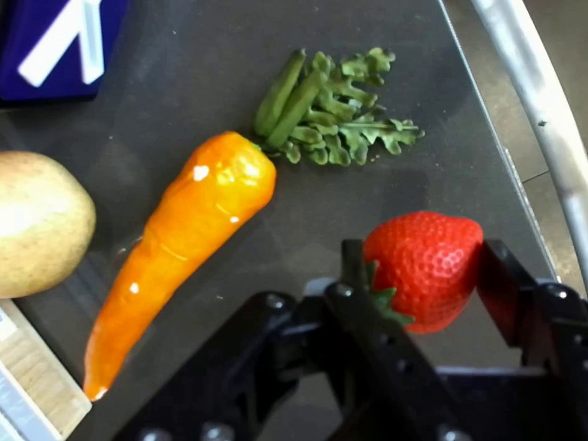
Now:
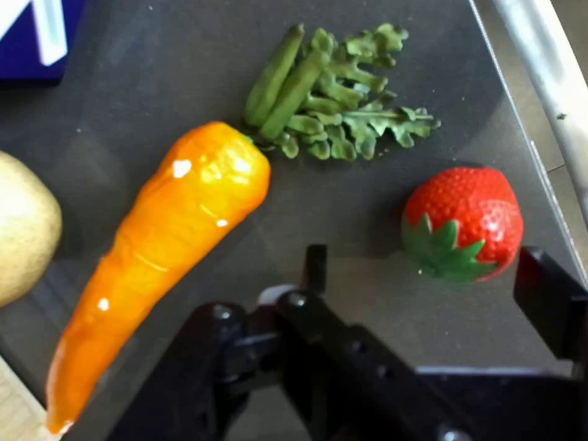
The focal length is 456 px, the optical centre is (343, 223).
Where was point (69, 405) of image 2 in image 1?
[104, 374]
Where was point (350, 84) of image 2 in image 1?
[345, 99]
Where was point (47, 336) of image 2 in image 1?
[80, 318]
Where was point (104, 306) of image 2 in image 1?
[134, 290]
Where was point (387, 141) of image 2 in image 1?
[378, 148]
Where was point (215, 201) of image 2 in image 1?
[228, 201]
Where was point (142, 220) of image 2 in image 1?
[167, 216]
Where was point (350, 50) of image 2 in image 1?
[344, 71]
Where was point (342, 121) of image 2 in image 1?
[338, 131]
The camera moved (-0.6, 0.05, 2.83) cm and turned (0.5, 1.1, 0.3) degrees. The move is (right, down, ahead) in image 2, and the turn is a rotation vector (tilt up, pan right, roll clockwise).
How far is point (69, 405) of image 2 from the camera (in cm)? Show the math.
Same point in image 1: (104, 374)
Lens distortion: small
Corrected for the turn = (104, 374) rotated by (-0.5, -1.1, -0.3) degrees = (93, 381)
Disparity in x = 93 - 69 = 24 px
Pixels from centre = 93 - 343 = -250 px
Depth = (focal length × move right - pixels from centre × move ahead) / disparity = (456 × (-0.6) - (-250) × 2.83) / 24 = (-273.6 - (-707.5)) / 24 = 433.9 / 24 = 18.1 cm
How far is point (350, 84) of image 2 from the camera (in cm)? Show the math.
Same point in image 1: (345, 99)
Lens distortion: small
Corrected for the turn = (345, 99) rotated by (-0.5, -1.1, -0.3) degrees = (336, 103)
Disparity in y = 103 - 84 = 19 px
Pixels from centre = 103 - 223 = -120 px
Depth = (focal length × move down - pixels from centre × move ahead) / disparity = (456 × 0.05 - (-120) × 2.83) / 19 = (22.8 - (-339.6)) / 19 = 362.4 / 19 = 19.1 cm
